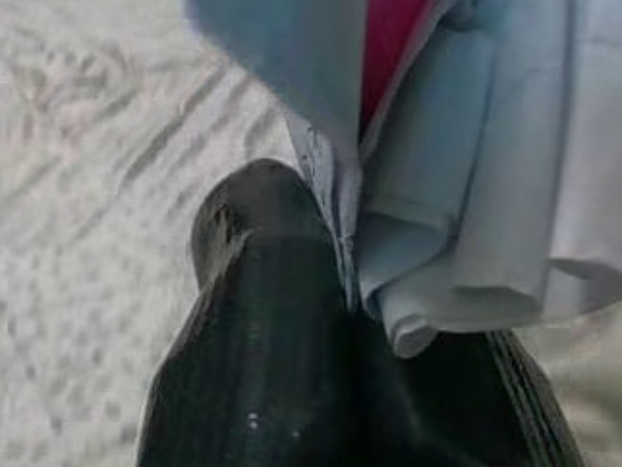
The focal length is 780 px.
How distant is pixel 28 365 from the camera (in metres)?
0.36

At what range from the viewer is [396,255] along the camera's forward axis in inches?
2.59

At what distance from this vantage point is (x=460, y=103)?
0.224 ft

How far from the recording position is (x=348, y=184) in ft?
0.22

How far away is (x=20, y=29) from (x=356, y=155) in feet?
2.51

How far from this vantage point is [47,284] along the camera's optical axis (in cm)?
41.3

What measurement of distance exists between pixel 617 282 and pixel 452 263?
1.2 cm

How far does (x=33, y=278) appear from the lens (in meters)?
0.42

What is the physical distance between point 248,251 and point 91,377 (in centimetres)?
31.1

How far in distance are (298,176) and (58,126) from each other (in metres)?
0.54

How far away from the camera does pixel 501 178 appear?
0.210 feet

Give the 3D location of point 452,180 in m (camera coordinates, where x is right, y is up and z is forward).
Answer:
(0.012, 0.004, 0.066)

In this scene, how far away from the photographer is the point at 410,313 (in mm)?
64

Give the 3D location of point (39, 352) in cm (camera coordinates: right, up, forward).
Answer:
(-12.9, -5.6, 37.1)

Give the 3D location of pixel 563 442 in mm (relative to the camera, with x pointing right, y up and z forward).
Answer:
(20, -17, 67)

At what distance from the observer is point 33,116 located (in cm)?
58.7

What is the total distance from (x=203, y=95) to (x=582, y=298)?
0.60 meters

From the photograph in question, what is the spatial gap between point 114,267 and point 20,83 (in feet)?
0.94
